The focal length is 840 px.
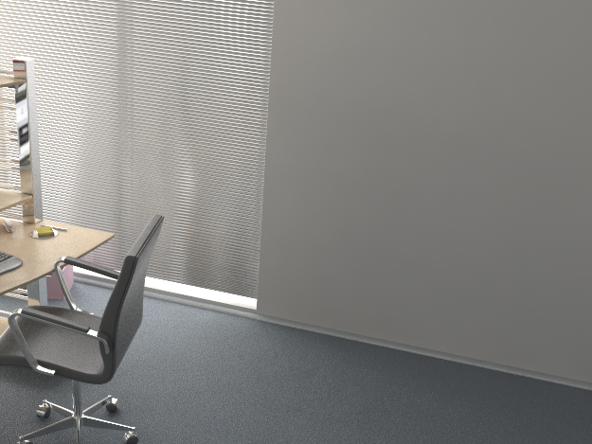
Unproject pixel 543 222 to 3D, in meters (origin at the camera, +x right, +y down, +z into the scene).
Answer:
(1.30, 0.00, 4.40)

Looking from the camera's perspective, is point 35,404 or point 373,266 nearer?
point 35,404

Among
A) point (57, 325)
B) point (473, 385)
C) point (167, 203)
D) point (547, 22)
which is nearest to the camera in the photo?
point (57, 325)

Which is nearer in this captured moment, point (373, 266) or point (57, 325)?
point (57, 325)

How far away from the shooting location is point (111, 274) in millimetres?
3838

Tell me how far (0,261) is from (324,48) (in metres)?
1.95

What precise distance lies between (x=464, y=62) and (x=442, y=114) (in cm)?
29

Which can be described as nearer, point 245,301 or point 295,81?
point 295,81

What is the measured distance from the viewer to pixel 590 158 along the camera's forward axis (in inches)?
166

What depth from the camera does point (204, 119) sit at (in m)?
4.89

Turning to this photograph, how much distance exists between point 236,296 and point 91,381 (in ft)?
6.10

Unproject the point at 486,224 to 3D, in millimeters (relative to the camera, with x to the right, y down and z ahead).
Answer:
(1024, 16, 4502)

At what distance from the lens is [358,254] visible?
4784 mm

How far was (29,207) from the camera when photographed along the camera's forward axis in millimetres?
4326

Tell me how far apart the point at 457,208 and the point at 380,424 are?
1.23 meters

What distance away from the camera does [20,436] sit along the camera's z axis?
12.2 ft

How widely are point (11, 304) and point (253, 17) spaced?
87.7 inches

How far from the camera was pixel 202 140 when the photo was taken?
4940 mm

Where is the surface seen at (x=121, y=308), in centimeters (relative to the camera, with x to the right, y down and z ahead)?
(-69, 34, 335)

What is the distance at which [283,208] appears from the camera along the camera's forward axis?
484 centimetres

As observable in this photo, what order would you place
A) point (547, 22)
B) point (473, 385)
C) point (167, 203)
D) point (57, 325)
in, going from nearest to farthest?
point (57, 325) → point (547, 22) → point (473, 385) → point (167, 203)

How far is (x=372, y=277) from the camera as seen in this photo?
4805 millimetres

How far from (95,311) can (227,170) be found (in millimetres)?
1170
